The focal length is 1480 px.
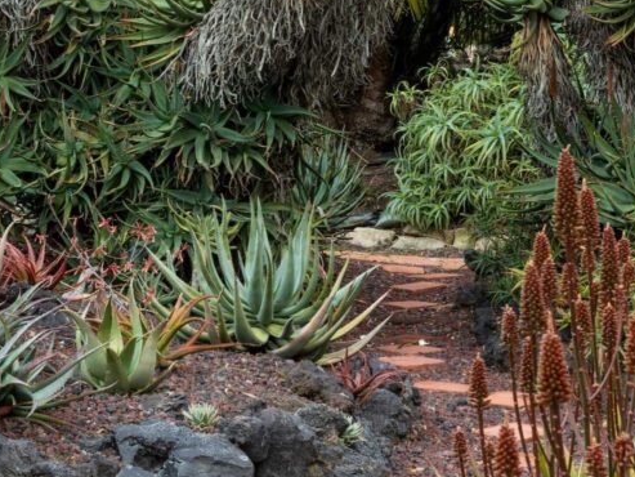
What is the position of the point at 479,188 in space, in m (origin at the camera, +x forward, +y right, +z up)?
(11.80, 1.25, 0.39)

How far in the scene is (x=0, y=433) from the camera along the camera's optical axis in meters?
5.14

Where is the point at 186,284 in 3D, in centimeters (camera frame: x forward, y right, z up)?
(725, -64, -22)

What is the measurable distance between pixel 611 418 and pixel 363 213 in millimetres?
11645

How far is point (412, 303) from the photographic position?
10.0 m

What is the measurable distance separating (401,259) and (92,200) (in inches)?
197

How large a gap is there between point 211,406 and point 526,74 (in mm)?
3840

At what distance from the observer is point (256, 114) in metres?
8.60

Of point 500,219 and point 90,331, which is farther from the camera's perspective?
point 500,219

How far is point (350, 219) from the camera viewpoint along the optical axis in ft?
32.0

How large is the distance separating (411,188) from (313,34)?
5042 millimetres

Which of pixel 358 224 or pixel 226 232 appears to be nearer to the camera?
pixel 226 232

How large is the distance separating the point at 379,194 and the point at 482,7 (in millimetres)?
2465

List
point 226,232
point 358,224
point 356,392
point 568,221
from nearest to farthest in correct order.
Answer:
point 568,221
point 356,392
point 226,232
point 358,224

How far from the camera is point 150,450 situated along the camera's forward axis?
18.3 feet

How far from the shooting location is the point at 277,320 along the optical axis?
7206 mm

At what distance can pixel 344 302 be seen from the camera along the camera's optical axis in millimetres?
7477

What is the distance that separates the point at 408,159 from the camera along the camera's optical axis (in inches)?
534

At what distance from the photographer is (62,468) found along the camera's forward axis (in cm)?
500

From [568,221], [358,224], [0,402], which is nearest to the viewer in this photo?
[568,221]

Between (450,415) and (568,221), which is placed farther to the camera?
(450,415)

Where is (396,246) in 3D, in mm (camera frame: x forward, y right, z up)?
(14358, 735, -73)

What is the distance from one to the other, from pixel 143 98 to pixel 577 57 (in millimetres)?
2607
